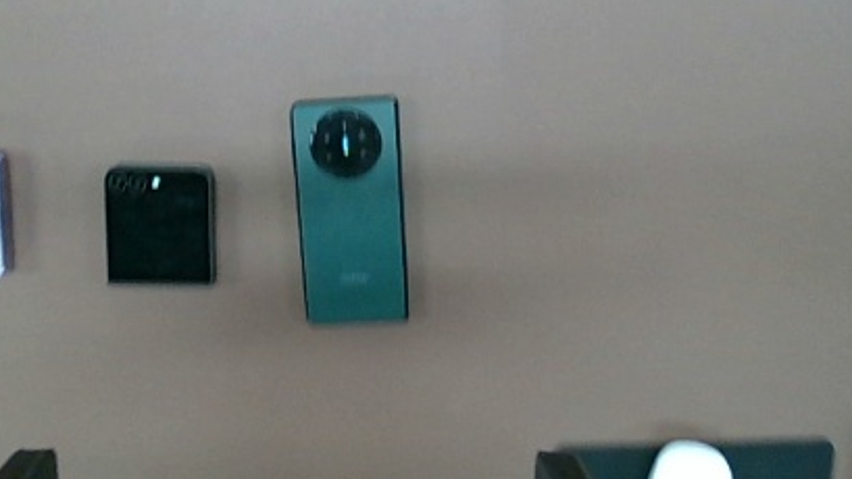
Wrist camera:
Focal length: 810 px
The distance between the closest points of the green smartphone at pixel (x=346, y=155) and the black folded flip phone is 5.4 centimeters.
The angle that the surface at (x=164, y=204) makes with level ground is 1 deg.
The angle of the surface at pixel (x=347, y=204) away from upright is 85 deg.
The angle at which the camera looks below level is 73 deg.
